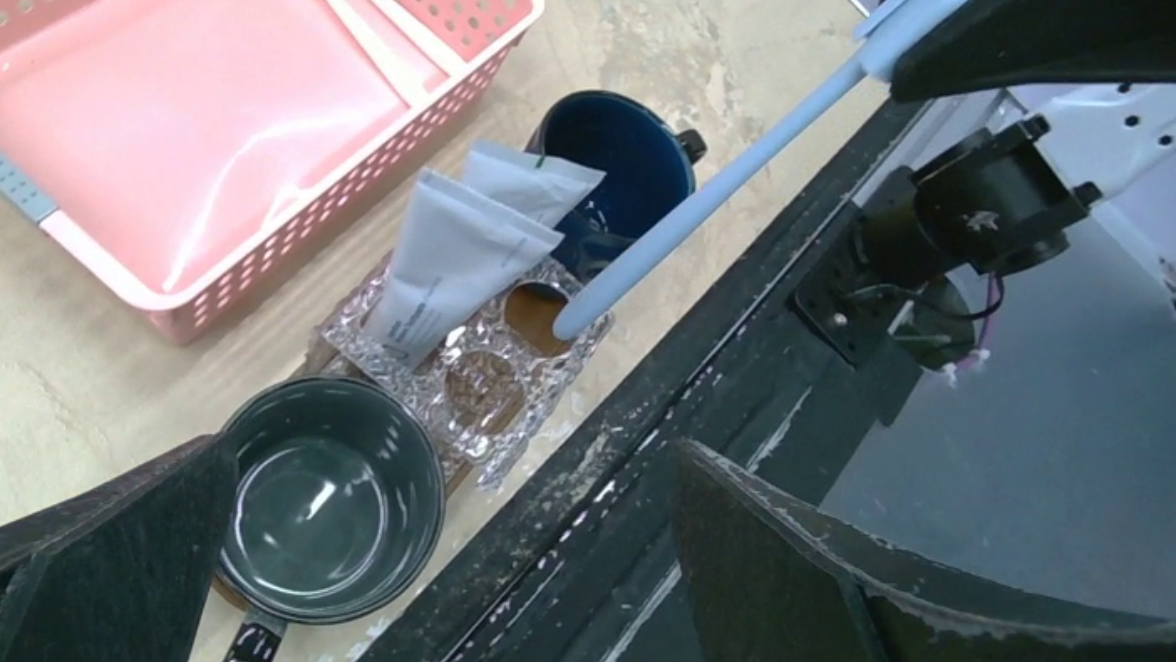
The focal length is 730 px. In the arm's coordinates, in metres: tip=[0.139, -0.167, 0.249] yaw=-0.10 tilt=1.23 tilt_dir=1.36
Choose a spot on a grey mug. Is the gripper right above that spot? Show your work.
Grey mug: at (327, 503)
Going straight down, the gripper lands at: (333, 543)
Error right in the image ≈ -0.004 m
Error up in the image ≈ 0.019 m
Image right, in the arm's axes = (cos(yaw), sin(yaw)) = (cos(-0.10), sin(-0.10)) = (0.995, -0.100)
Image up, in the arm's axes = (-sin(yaw), cos(yaw)) = (0.100, 0.995)
Move = error right × image right + error up × image up = -0.004 × (0.995, -0.100) + 0.019 × (0.100, 0.995) = (-0.002, 0.019) m
Target = tip + move = (0.139, -0.167) + (-0.002, 0.019) = (0.137, -0.148) m
Length of the move = √((-0.002)² + 0.019²) = 0.019 m
Lined up (within 0.02 m)? 0.019 < 0.02, so yes
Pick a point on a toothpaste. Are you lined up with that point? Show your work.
Toothpaste: at (444, 253)
Going straight down, the gripper lands at: (333, 543)
Error right in the image ≈ 0.015 m
Error up in the image ≈ 0.083 m
Image right, in the arm's axes = (cos(yaw), sin(yaw)) = (cos(-0.10), sin(-0.10)) = (0.995, -0.100)
Image up, in the arm's axes = (-sin(yaw), cos(yaw)) = (0.100, 0.995)
Move = error right × image right + error up × image up = 0.015 × (0.995, -0.100) + 0.083 × (0.100, 0.995) = (0.023, 0.081) m
Target = tip + move = (0.139, -0.167) + (0.023, 0.081) = (0.162, -0.086) m
Length of the move = √(0.023² + 0.081²) = 0.084 m
Lined up (within 0.02 m)? 0.084 ≥ 0.02, so no
